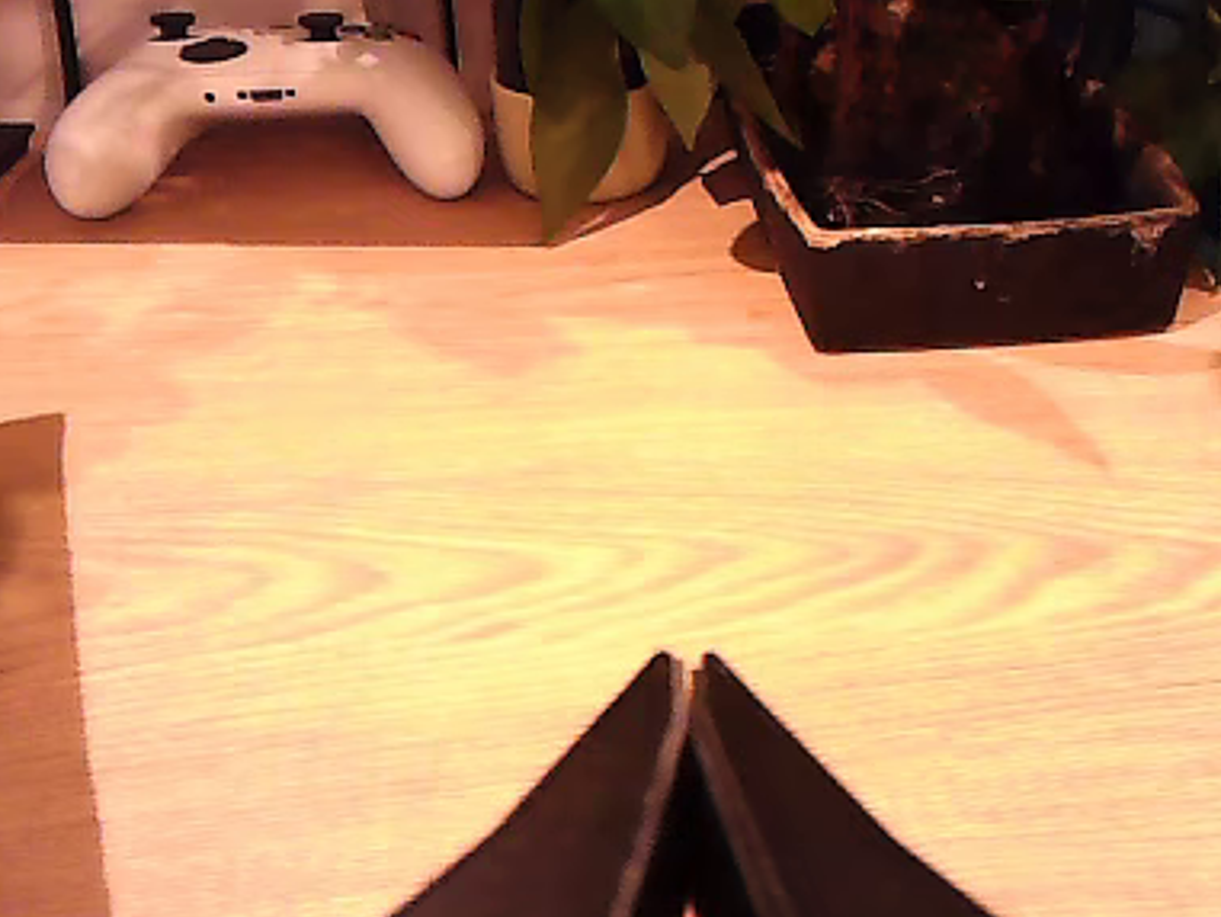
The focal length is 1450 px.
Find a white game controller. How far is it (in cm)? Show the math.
Location: (190, 78)
Edge pixels: (59, 119), (465, 97)
Apparent span = √((465 − 59)² + (119 − 97)²) = 407 px
Actual span ≈ 14.7 cm
Depth = focal length × actual span ÷ apparent span = 1450 × 14.7 ÷ 407 = 52.4 cm
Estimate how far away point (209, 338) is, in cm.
46.3
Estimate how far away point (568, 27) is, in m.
0.481
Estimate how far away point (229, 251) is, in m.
0.515
